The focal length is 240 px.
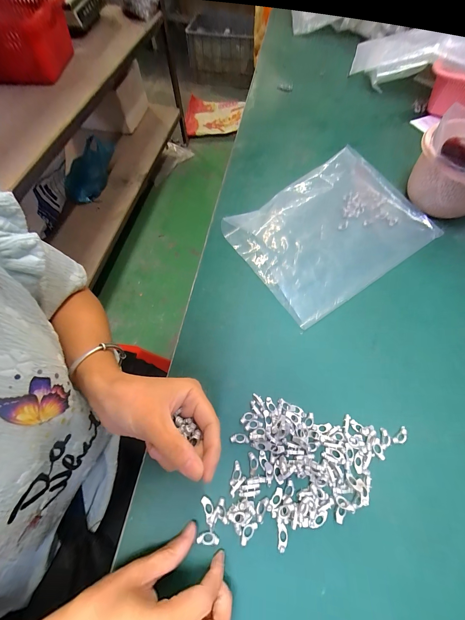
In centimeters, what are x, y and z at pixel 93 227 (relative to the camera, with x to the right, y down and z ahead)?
(-67.9, -40.2, 118.6)

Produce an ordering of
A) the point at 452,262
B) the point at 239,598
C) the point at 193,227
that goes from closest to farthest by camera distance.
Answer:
the point at 239,598
the point at 452,262
the point at 193,227

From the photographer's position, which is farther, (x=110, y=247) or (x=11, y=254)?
(x=110, y=247)

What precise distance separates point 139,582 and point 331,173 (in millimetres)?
506

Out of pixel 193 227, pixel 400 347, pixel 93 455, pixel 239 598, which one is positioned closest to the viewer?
pixel 239 598

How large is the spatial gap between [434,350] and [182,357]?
1.037 feet

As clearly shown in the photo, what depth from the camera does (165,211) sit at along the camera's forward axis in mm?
1390

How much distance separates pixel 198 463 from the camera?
17.5 cm

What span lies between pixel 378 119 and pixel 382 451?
66.5 centimetres

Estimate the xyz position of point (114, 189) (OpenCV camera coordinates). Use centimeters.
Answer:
(-56.4, -57.2, 116.0)

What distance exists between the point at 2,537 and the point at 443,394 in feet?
1.413

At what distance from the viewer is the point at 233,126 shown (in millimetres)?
1772

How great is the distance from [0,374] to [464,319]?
19.79 inches

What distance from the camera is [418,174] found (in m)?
0.380

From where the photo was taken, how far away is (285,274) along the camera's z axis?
1.152 ft

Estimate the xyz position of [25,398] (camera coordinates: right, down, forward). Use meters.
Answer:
(-0.160, 0.069, 0.189)

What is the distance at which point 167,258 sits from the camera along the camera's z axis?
1.227 m

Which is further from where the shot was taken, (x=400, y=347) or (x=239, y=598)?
(x=400, y=347)

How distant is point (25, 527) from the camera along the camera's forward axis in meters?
0.197

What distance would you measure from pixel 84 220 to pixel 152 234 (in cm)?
32.2

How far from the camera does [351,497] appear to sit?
24.1 centimetres

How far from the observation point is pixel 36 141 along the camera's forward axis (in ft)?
3.556

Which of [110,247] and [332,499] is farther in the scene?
[110,247]
